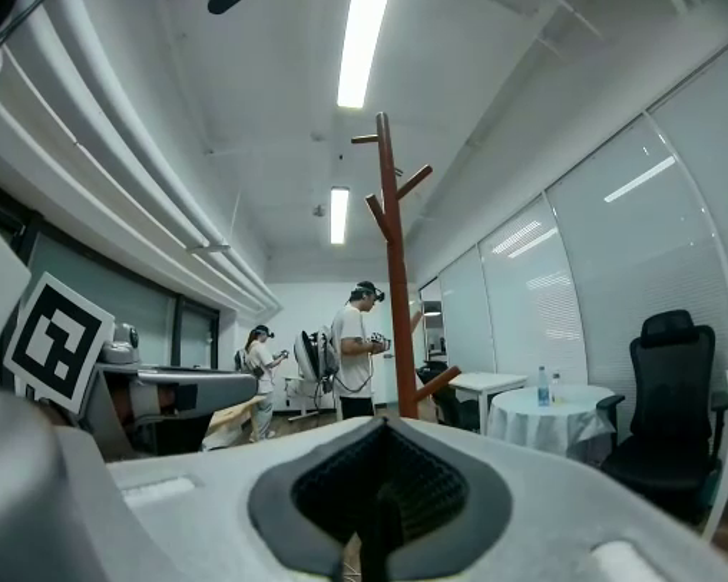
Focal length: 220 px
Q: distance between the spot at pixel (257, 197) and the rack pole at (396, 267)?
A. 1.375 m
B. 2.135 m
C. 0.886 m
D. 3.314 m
D. 3.314 m
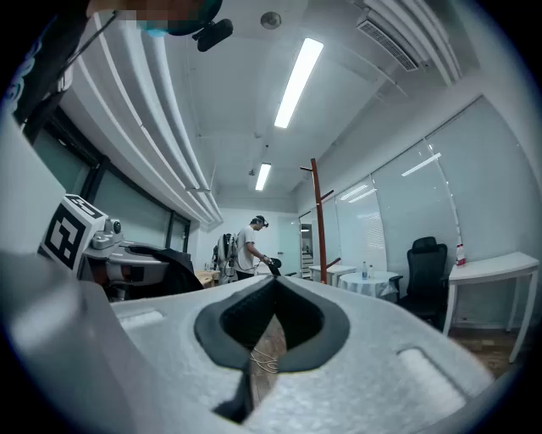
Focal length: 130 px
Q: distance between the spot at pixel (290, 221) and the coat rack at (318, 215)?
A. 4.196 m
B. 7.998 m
A. 4.196 m
